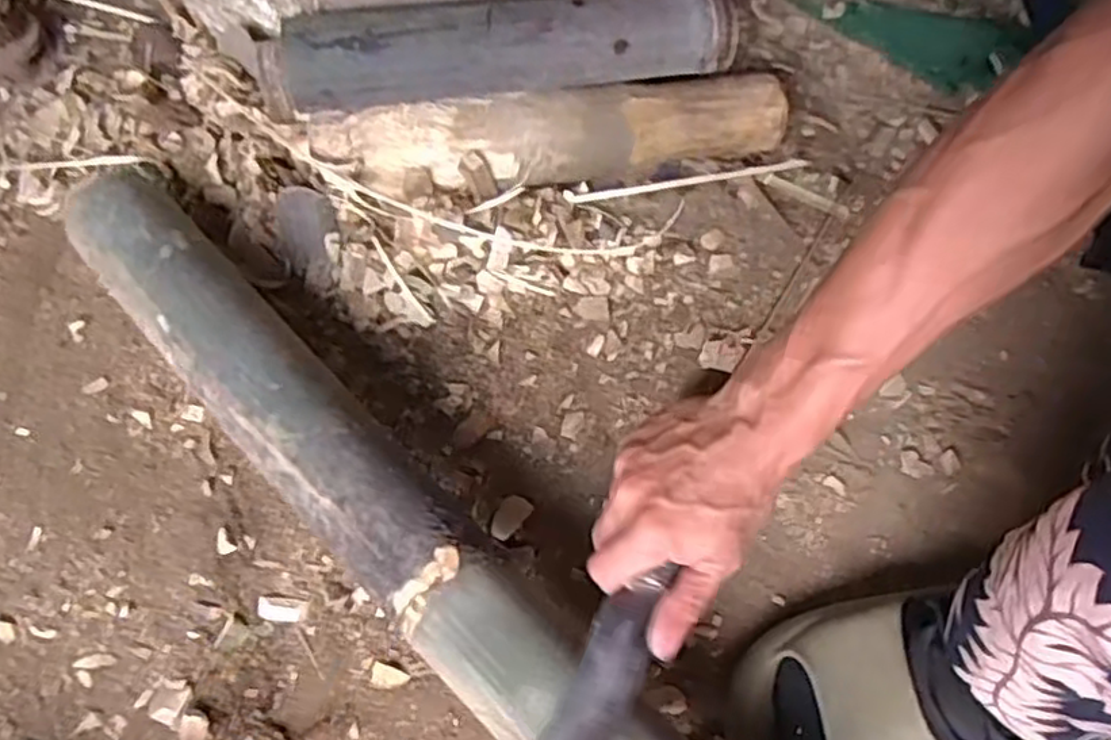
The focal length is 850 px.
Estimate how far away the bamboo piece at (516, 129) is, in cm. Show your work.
Edge pixels: (311, 154), (789, 111)
Actual span ~ 36.2 cm
Span in the image = sqrt((789 - 311)**2 + (154 - 111)**2) = 480 px
Depth = focal length * actual span / span in the image = 850 * 36.2 / 480 = 64.1 cm
